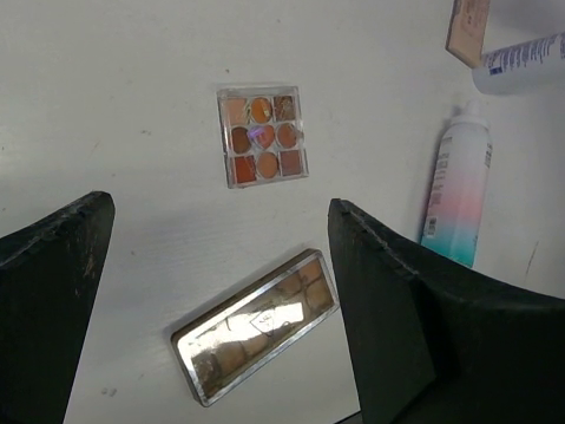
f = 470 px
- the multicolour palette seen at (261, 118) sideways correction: Right by 23 mm.
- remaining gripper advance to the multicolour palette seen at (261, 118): 156 mm.
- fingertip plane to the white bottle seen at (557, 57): 253 mm.
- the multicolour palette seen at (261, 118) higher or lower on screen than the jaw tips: Higher.
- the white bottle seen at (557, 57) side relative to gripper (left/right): Right.
